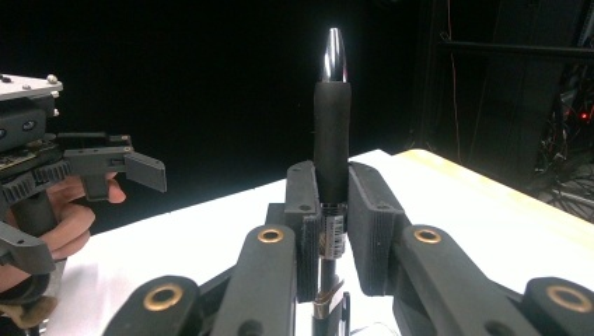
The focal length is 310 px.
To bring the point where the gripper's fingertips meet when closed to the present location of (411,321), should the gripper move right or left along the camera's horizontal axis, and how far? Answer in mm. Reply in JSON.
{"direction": "right", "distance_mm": 18}

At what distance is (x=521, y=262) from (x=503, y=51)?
977 millimetres

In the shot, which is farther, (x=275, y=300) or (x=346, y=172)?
(x=346, y=172)

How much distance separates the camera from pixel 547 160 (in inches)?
57.76

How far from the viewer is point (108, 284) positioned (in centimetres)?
32.8

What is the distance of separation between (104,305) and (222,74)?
0.571 meters

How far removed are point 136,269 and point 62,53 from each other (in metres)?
0.507

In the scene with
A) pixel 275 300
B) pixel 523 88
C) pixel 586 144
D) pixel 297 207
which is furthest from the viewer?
pixel 586 144

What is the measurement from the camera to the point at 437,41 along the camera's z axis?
1196 millimetres

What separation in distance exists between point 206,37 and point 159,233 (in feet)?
1.623

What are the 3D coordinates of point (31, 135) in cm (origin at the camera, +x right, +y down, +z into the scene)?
(-20.4, -2.5, 23.2)

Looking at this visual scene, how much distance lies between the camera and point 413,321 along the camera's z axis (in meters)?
0.069

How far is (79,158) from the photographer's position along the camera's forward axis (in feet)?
0.795

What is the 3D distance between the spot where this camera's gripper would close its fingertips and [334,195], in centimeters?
0.7

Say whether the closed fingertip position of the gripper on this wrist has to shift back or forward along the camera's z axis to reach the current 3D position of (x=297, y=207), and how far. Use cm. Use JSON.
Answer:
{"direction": "back", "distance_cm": 3.6}

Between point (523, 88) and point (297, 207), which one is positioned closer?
point (297, 207)

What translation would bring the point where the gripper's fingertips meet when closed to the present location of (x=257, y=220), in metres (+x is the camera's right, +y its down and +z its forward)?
(-0.063, 0.065, 0.300)

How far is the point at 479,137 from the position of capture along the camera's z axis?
4.562ft

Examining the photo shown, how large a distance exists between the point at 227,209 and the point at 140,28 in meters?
0.468

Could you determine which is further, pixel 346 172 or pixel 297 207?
pixel 346 172

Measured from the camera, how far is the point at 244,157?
82.9 centimetres

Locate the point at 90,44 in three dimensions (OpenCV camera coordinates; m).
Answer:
(-0.417, -0.250, 0.609)

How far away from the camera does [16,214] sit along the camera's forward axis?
0.243m

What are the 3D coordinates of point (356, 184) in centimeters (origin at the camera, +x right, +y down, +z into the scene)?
(1.8, 0.5, 9.1)

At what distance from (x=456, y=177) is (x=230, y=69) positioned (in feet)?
1.827

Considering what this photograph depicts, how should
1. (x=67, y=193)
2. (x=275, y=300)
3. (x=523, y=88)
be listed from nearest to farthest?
(x=275, y=300) < (x=67, y=193) < (x=523, y=88)

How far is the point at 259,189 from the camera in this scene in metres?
0.481
